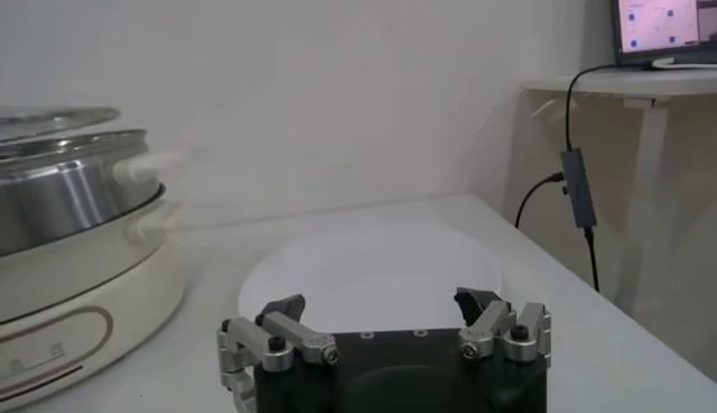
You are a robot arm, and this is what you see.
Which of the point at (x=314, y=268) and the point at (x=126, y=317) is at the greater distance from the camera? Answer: The point at (x=314, y=268).
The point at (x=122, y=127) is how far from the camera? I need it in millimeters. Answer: Approx. 668 mm.
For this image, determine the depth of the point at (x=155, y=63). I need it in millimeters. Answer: Approx. 639 mm.
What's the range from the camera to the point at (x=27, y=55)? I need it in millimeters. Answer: Approx. 607 mm.
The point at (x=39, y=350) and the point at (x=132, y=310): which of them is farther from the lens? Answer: The point at (x=132, y=310).
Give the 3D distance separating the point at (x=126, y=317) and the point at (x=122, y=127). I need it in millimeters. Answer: Approx. 425 mm.
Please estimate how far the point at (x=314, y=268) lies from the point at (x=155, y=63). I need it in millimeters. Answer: Approx. 461 mm.
